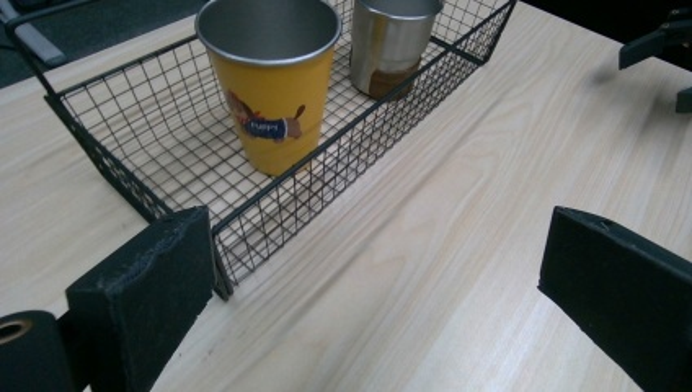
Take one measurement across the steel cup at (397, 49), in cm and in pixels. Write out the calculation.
Physical size ≈ 6.6 cm
Endpoints: (351, 49), (425, 49)
Size in pixels = 425 − 351 = 74 px
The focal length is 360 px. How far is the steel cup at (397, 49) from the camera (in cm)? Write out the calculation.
Depth = focal length × physical size ÷ size in pixels = 360 × 6.6 ÷ 74 = 32.1 cm
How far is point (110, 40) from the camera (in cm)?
148.5
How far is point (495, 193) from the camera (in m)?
0.297
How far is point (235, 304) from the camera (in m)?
0.225
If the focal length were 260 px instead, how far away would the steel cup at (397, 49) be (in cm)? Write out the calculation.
Depth = focal length × physical size ÷ size in pixels = 260 × 6.6 ÷ 74 = 23.2 cm
